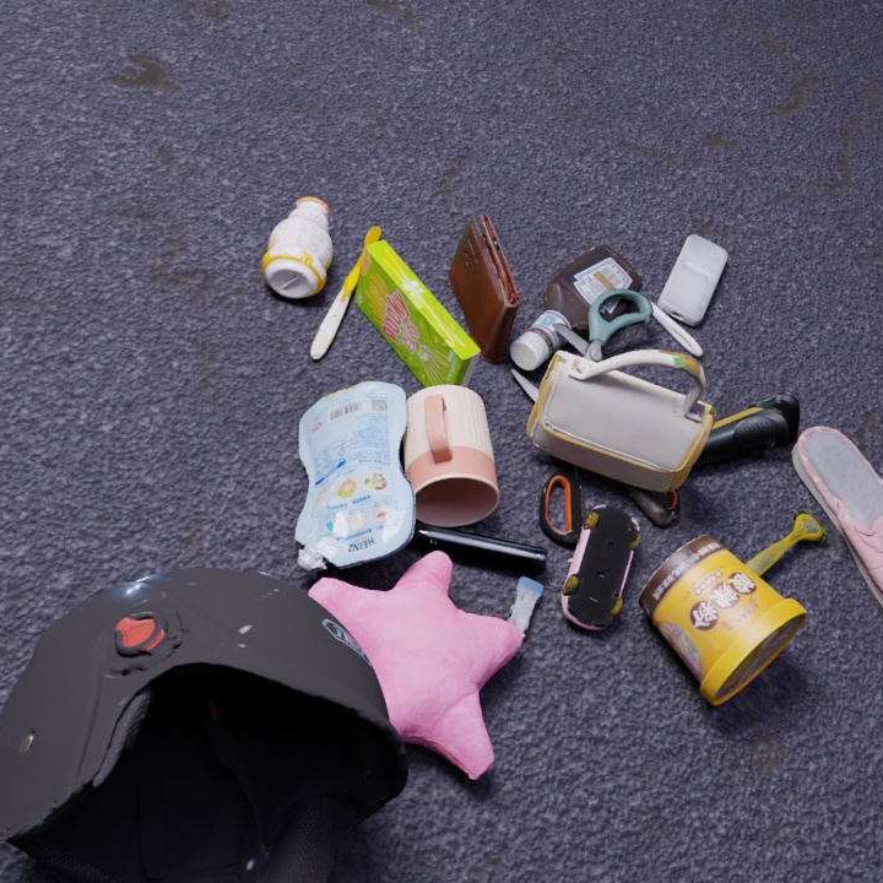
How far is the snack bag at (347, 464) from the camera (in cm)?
98.4
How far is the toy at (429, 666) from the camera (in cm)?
91.9
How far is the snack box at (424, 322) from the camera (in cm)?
110.4
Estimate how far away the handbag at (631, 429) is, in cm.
104.5
